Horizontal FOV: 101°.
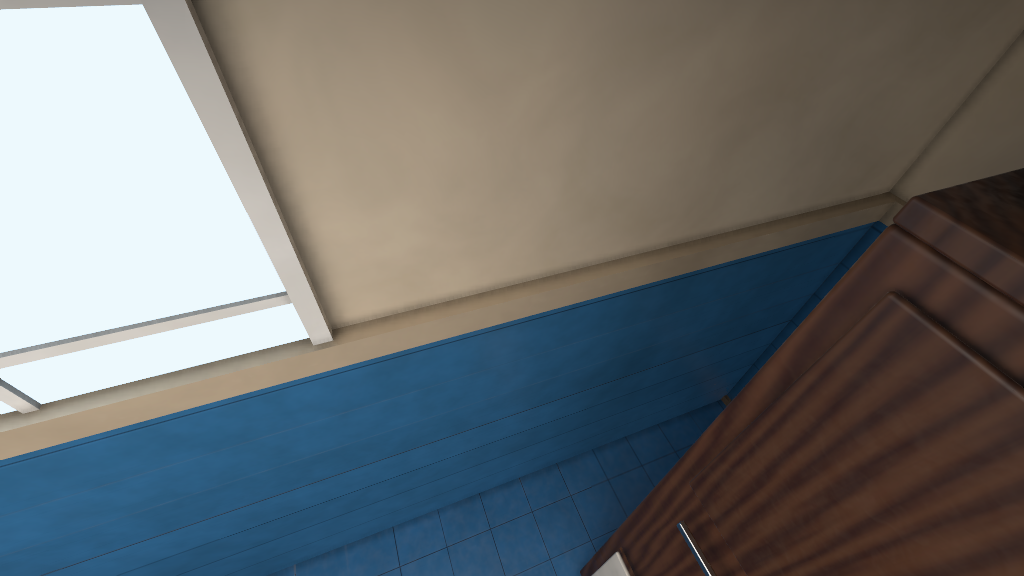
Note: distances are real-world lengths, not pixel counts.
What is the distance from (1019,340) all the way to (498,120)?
2.736 feet

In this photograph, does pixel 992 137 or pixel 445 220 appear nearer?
pixel 445 220

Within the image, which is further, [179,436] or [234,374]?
[179,436]

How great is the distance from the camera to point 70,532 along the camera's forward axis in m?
1.286

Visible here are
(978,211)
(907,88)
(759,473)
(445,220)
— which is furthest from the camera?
(907,88)

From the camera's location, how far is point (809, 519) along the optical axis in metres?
0.729

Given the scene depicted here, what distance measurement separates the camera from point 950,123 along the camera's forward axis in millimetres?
1561

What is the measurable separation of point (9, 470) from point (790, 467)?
68.22 inches

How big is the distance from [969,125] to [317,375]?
2.365 meters

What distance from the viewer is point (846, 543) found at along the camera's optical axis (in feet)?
2.206

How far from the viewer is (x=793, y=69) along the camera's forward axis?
43.53 inches

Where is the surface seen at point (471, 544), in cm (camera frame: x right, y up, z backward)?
(-21.9, -138.9, -228.5)

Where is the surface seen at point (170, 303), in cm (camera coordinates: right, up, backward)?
(-73.6, -3.3, -90.9)

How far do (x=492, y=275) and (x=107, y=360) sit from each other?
925 millimetres

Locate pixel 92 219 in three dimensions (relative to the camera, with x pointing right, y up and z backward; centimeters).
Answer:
(-73.4, 12.0, -73.8)

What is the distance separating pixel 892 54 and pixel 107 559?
2.986 m

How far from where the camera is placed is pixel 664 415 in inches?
107.86

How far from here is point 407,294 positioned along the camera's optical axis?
1168 mm

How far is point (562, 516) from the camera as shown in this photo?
2.403 metres

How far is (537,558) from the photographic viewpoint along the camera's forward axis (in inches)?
88.87

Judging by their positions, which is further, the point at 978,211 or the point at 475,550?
the point at 475,550

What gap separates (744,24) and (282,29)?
0.953 meters

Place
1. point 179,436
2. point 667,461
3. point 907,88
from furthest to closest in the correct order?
point 667,461 > point 907,88 > point 179,436
